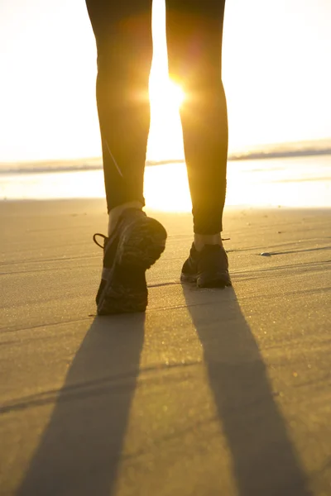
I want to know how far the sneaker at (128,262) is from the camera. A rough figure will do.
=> 1.8 m
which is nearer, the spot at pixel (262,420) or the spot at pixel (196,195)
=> the spot at pixel (262,420)
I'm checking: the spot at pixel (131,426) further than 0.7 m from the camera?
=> yes
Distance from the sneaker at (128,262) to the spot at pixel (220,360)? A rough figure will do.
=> 0.4 m
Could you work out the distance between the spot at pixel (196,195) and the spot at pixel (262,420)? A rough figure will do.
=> 0.9 m
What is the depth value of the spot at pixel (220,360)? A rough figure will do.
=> 1.5 m
